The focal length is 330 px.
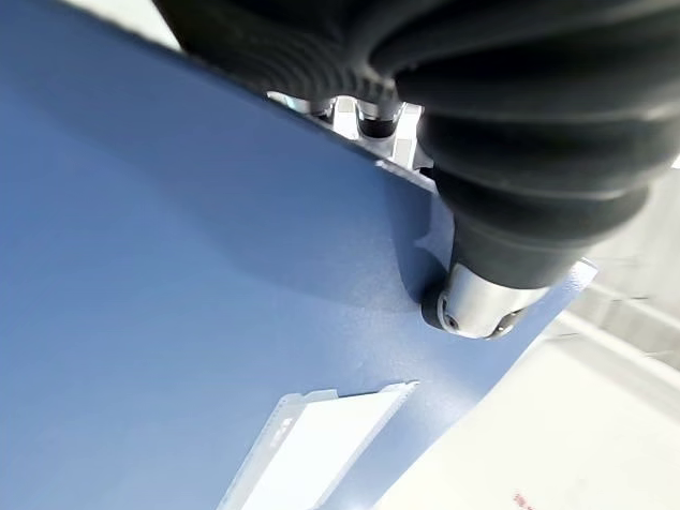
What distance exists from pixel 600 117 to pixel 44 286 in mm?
104

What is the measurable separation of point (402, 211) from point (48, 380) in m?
0.103

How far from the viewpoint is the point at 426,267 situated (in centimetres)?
10.7

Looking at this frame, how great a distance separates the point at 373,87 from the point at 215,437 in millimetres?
117

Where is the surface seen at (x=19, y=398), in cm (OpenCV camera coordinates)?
(-8.3, 3.7, 8.6)

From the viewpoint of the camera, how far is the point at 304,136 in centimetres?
7.3

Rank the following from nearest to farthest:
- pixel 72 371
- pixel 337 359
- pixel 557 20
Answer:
1. pixel 557 20
2. pixel 72 371
3. pixel 337 359

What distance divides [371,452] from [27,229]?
160 millimetres

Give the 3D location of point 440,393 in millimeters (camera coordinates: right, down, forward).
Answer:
(48, 67, 156)

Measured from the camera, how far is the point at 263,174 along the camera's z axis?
3.02 inches

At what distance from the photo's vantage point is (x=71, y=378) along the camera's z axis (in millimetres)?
88

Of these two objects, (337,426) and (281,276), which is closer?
(281,276)

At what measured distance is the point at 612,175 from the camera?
48 millimetres

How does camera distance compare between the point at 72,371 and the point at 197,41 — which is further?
the point at 72,371

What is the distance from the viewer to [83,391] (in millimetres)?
91

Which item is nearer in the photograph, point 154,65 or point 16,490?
point 154,65

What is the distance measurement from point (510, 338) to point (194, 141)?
0.145 meters

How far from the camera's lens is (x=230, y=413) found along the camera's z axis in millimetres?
113

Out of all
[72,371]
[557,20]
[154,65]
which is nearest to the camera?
[557,20]

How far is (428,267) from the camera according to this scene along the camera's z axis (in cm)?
10.8

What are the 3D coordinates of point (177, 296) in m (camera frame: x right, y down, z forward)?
(-0.043, 0.011, 0.089)

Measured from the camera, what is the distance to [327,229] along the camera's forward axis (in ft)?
0.293
